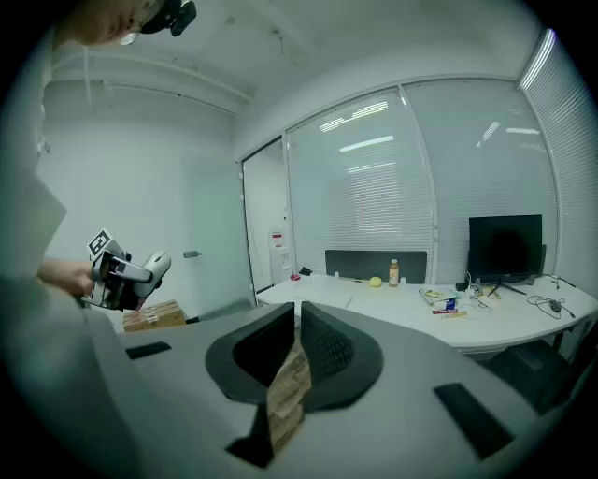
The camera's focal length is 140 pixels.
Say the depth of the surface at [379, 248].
89 centimeters
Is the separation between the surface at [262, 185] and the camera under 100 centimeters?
no
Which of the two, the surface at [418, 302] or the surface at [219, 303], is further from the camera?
the surface at [219, 303]
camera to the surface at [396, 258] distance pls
82 centimeters
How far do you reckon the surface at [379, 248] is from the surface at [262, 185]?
196 centimeters
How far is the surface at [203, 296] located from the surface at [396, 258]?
199 centimeters
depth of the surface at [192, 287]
138 centimeters
